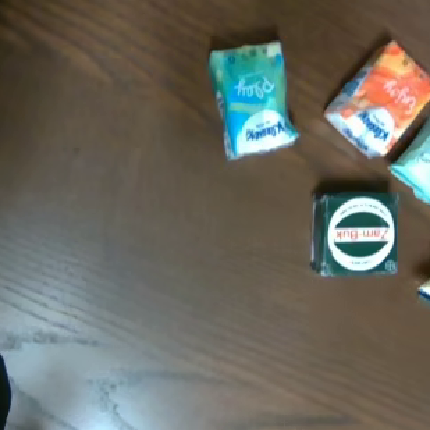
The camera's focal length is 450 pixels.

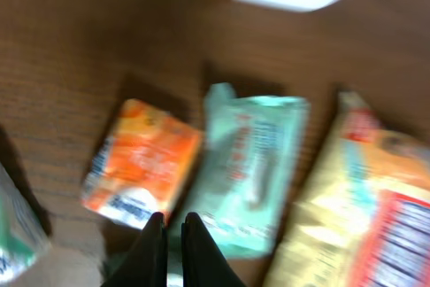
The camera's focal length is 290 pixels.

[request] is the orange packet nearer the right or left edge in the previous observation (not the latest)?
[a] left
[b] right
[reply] b
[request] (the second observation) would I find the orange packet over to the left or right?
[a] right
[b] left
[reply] b
